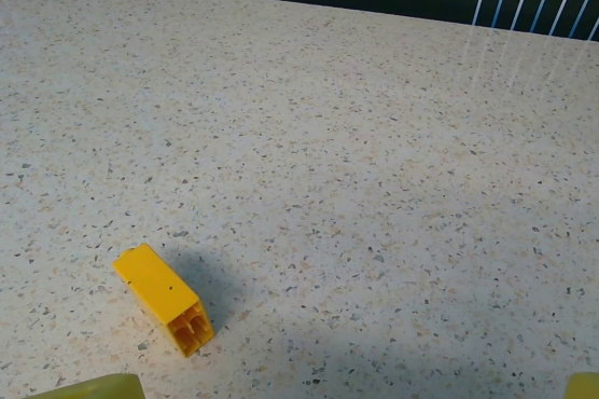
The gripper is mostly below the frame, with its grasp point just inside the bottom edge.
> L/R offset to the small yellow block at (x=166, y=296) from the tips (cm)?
Left by 6.9 cm
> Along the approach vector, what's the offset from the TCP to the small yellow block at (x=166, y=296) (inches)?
2.5 in
